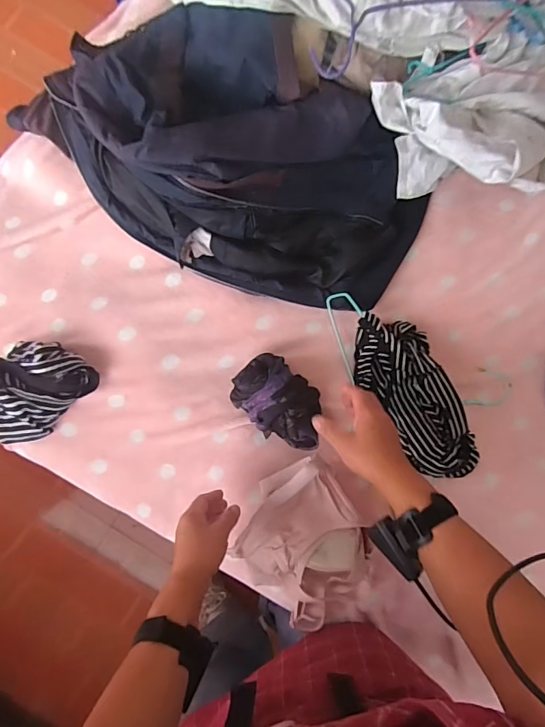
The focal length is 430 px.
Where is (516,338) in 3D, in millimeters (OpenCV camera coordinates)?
(388, -38, 679)

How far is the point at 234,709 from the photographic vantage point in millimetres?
480

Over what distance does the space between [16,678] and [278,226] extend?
4.181 feet

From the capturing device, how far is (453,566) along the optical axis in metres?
0.411

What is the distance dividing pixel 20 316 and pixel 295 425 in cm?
45.0

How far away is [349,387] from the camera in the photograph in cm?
55.3

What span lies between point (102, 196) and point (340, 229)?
1.122 ft

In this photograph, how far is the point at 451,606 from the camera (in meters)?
0.403

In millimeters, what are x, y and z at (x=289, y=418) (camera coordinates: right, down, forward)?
(23, 76, 592)

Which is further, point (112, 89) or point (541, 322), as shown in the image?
point (541, 322)

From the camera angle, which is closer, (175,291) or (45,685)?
(175,291)

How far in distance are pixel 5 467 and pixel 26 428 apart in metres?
0.793

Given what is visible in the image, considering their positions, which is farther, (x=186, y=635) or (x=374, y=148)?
(x=374, y=148)

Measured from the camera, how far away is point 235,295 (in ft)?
2.159

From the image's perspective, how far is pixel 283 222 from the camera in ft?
2.008

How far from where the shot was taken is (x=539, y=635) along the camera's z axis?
0.359 m

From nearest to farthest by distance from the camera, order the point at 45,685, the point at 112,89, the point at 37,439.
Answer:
the point at 112,89, the point at 37,439, the point at 45,685

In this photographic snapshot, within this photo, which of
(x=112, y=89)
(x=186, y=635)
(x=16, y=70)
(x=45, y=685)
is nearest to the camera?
(x=186, y=635)

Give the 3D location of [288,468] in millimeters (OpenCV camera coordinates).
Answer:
(24, 154, 626)

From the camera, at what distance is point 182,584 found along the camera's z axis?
45.8cm

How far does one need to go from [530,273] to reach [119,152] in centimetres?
62.4

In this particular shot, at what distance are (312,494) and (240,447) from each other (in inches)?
5.19

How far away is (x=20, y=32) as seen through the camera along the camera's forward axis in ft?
4.276
